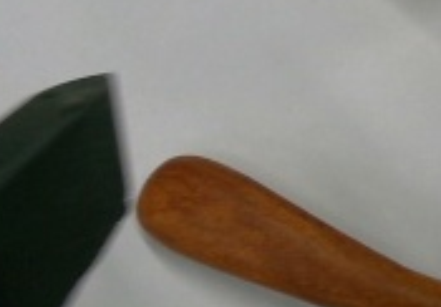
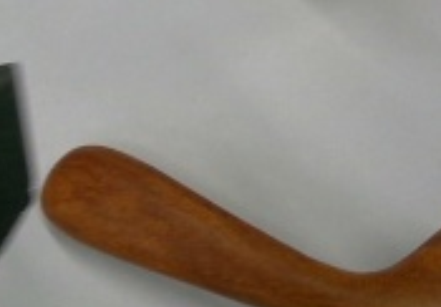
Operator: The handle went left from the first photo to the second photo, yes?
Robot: yes
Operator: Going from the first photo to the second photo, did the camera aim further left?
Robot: no
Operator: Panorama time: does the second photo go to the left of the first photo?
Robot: no
